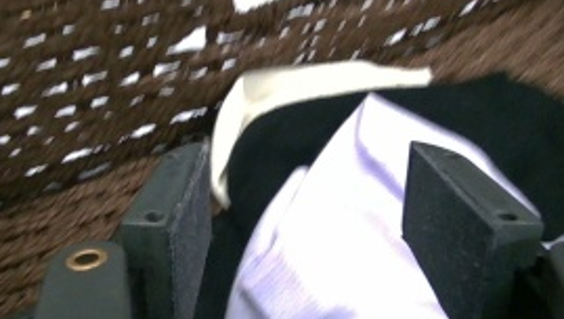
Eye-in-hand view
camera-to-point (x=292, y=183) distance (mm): 181
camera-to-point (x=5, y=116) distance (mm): 166
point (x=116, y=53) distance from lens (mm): 169
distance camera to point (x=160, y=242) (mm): 71
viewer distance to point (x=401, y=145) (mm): 180
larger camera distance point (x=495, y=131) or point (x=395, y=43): point (x=395, y=43)
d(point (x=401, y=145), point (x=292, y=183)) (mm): 45
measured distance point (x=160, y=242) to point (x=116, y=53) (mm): 119
